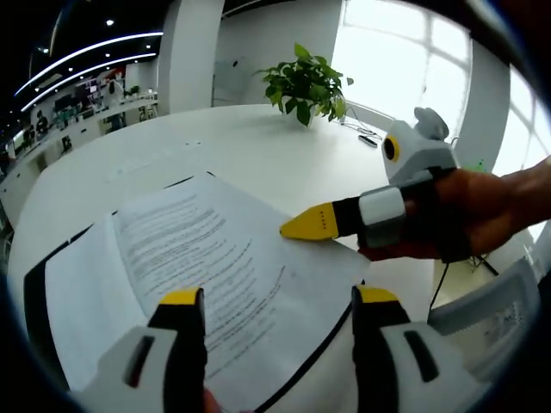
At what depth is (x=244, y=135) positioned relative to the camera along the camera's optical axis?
530 mm

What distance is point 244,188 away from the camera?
30.3 cm

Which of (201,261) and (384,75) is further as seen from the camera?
(384,75)

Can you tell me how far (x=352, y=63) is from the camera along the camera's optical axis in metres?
1.59

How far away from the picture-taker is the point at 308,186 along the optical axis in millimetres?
338

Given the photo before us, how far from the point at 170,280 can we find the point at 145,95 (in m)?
5.49

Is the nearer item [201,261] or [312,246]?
[201,261]

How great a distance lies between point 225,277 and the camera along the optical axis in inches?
6.40

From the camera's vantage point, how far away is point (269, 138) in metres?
0.53

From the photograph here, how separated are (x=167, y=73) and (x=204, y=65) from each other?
0.59 m

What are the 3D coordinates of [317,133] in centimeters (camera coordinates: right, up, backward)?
(16.1, 29.9, -68.6)

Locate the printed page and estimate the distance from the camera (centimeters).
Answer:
[198, 249], 18.3 centimeters

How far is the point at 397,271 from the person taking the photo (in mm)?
202

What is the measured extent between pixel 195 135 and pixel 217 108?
1.881 feet

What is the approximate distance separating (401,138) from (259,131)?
1.743ft

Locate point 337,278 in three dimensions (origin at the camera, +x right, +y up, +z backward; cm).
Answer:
(6.3, -7.5, -17.4)

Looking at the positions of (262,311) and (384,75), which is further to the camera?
(384,75)

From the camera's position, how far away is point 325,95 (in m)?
0.55
